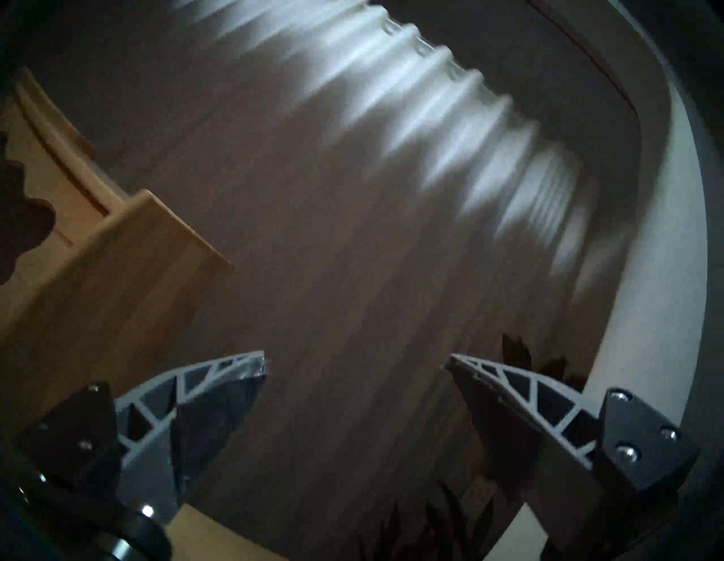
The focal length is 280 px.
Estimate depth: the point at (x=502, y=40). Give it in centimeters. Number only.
145.0
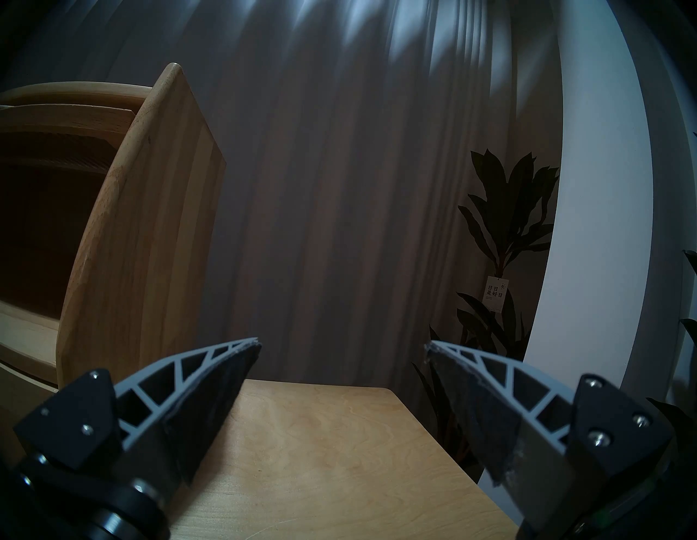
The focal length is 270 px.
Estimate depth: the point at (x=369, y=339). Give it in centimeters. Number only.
122.4
